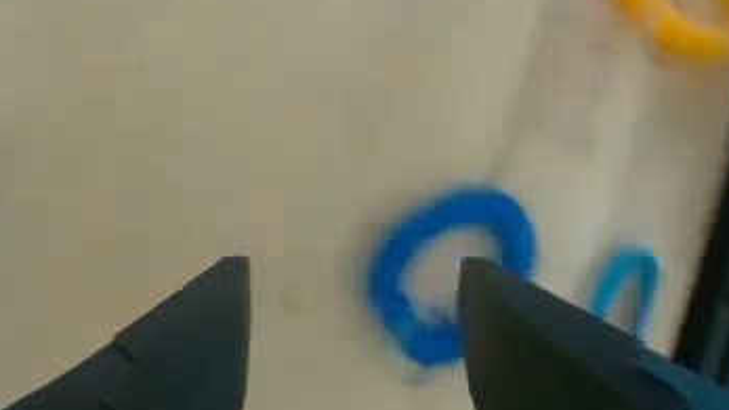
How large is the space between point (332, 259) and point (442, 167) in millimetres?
44

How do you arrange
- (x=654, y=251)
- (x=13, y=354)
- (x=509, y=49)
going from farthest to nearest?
(x=654, y=251)
(x=509, y=49)
(x=13, y=354)

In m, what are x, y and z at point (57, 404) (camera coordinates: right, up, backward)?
(-0.027, -0.018, -0.059)

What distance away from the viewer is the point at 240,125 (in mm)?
181

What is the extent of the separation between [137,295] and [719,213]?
203 millimetres

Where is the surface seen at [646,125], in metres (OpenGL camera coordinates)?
(0.094, 0.027, -0.238)

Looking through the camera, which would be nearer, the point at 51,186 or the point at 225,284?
the point at 225,284

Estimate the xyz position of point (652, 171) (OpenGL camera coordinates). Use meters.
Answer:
(0.096, 0.012, -0.241)

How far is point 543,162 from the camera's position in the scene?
0.222 metres

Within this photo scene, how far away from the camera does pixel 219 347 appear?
0.079m

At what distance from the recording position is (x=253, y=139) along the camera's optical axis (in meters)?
0.182

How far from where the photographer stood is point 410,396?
208 mm

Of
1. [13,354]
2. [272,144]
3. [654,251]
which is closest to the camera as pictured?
[13,354]

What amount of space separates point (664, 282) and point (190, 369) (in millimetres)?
215

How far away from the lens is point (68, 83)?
0.531 feet

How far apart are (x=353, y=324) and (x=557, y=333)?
0.398ft

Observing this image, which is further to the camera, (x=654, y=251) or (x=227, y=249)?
(x=654, y=251)

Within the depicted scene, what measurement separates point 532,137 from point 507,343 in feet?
0.459

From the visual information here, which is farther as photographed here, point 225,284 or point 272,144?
point 272,144

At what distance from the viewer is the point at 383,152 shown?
0.199 m

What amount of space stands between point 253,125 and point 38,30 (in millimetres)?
59

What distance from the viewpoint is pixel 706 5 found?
0.244 metres

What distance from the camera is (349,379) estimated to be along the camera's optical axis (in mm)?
199
